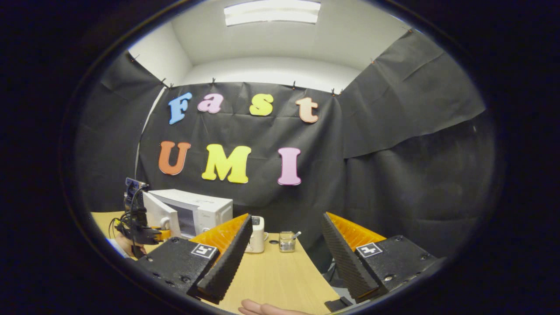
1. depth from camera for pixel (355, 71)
168.9 centimetres
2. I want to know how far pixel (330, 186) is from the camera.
104.5 centimetres
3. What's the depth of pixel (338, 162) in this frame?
109.1 centimetres
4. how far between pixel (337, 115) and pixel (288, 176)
80.7 centimetres
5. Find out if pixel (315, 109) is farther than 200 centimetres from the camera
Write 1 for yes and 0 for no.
0
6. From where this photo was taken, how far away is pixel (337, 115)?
120.5 centimetres
